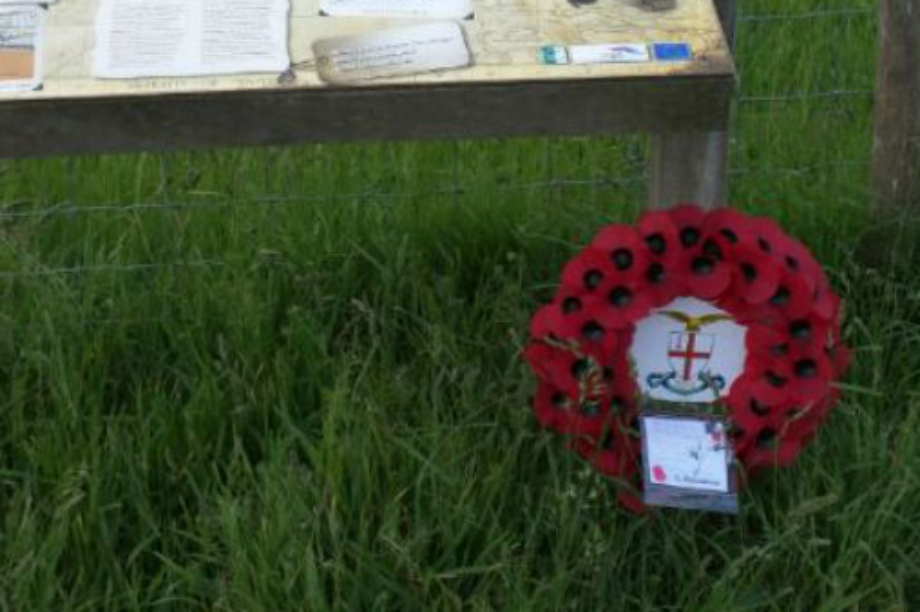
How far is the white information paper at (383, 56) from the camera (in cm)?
279.7
